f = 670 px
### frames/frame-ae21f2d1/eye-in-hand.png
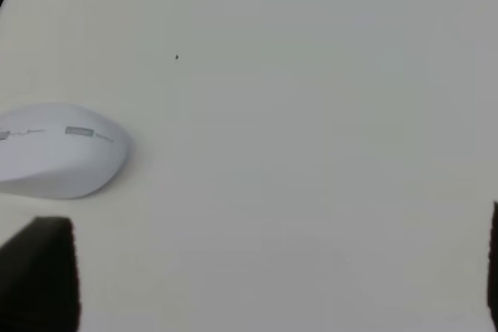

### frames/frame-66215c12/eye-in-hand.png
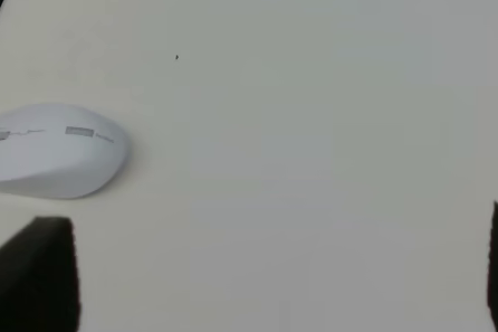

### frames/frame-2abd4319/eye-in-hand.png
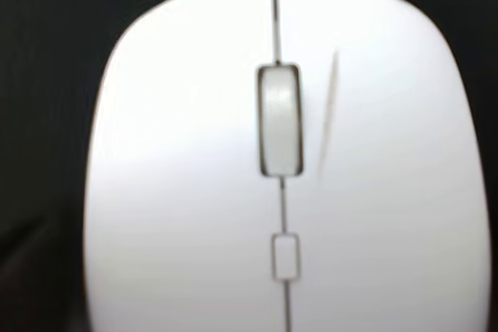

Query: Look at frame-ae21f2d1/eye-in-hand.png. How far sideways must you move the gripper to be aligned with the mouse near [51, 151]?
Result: Measured sideways from the fingers, the position of the mouse near [51, 151] is 12.2 cm left.
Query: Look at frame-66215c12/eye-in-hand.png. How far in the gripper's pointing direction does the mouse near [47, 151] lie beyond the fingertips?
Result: The forward distance from the fingertips along the gripper's pointing direction to the mouse near [47, 151] is 24.0 cm.
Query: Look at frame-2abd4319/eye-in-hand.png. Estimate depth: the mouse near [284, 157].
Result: Seen from the camera, the mouse near [284, 157] lies at a depth of 9.4 cm.
